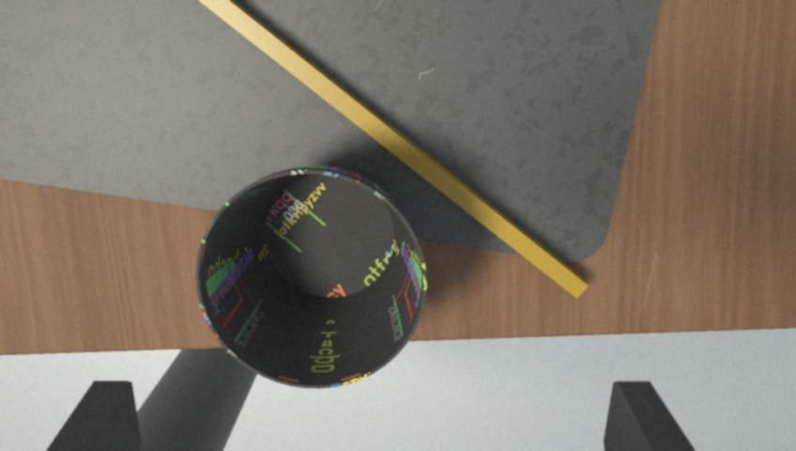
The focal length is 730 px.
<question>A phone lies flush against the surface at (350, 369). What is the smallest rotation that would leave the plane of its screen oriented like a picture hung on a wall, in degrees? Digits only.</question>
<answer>5</answer>
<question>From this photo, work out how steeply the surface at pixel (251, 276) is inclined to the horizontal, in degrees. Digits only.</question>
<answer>76</answer>
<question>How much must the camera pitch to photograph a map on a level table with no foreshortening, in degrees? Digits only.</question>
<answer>15</answer>
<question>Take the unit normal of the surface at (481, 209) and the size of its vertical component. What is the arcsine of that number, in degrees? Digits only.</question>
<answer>89</answer>
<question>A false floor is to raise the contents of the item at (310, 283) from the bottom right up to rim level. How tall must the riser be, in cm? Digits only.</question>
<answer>6.6</answer>
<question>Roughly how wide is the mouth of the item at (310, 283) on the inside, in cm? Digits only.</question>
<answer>8.7</answer>
